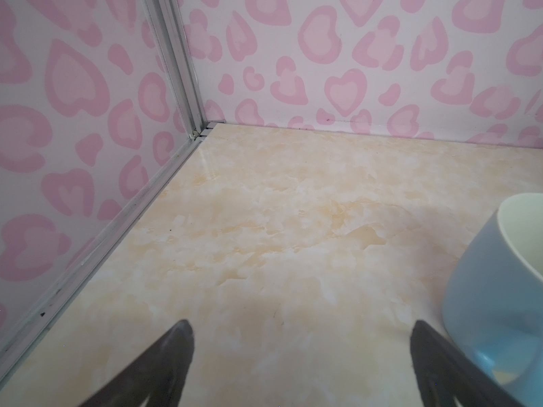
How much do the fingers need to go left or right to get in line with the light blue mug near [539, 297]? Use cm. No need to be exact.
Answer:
right 12
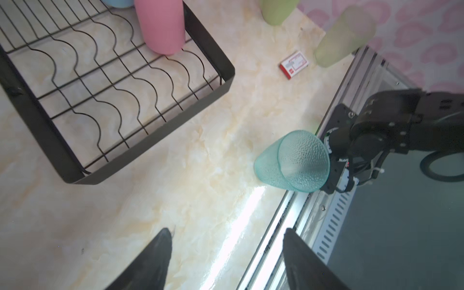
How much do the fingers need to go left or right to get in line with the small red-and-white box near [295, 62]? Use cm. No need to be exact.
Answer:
right 16
